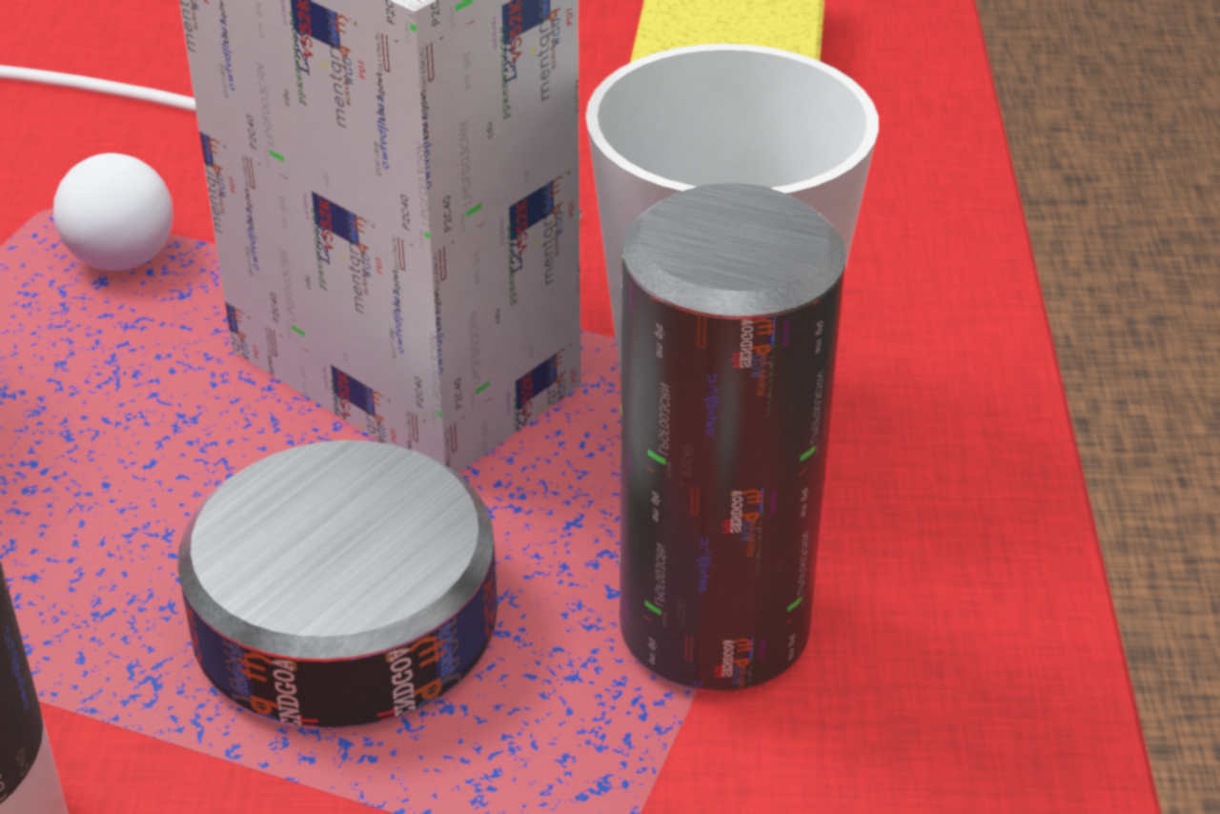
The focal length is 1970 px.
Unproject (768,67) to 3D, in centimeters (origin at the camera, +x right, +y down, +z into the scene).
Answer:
(4.7, -10.0, 58.0)

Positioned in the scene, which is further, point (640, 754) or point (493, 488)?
point (493, 488)

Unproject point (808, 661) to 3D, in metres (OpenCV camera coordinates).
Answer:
(0.055, 0.070, 0.543)

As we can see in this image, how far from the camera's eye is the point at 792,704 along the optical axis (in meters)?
0.531

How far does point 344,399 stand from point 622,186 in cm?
13.2

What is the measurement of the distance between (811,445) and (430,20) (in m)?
0.145

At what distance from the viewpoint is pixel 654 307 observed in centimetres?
45.7

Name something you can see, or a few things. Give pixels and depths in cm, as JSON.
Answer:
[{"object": "can", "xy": [339, 584], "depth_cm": 51.6}]

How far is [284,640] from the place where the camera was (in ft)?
1.647

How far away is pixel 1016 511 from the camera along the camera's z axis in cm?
59.1

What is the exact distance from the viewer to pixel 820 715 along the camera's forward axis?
528mm

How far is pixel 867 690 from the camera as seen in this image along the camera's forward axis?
0.535 m

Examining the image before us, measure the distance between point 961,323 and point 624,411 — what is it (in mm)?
207

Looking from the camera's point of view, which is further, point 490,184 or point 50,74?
point 50,74

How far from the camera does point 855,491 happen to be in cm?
59.8

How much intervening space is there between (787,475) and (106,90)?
40.1 centimetres

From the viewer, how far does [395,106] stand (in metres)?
0.523
